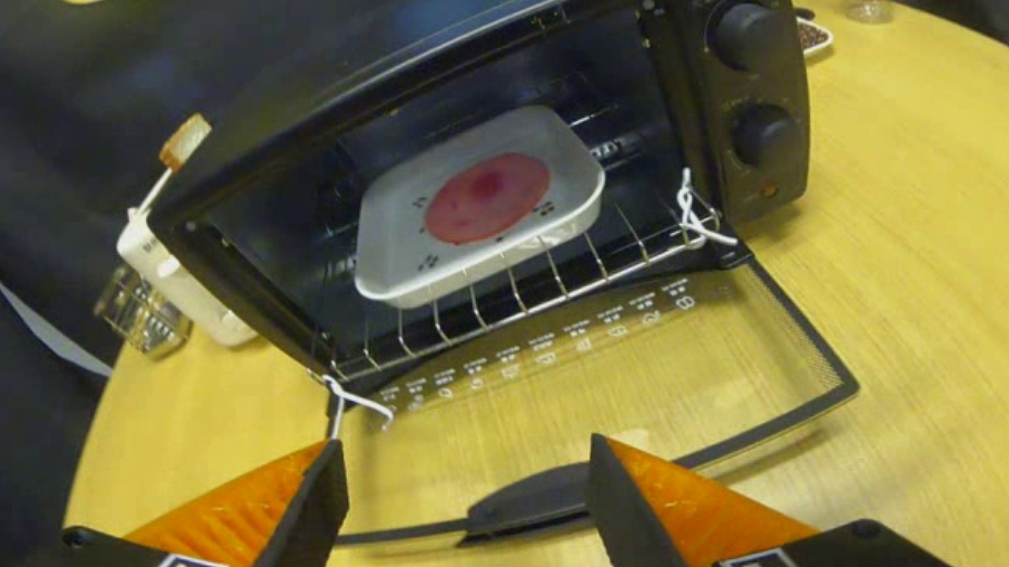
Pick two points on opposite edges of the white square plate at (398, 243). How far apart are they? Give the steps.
Actual size ~ 15.3 cm
Opposite edges: (355, 260), (590, 153)
Apparent size = sqrt((590 - 355)**2 + (260 - 153)**2) = 258 px
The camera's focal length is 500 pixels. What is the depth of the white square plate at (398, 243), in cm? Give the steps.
Depth = focal length * actual size / apparent size = 500 * 15.3 / 258 = 29.7 cm
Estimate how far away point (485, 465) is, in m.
0.224
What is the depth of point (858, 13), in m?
0.373
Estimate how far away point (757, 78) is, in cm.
19.8
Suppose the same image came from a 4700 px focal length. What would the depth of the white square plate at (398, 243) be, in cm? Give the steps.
Depth = focal length * actual size / apparent size = 4700 * 15.3 / 258 = 278.7 cm
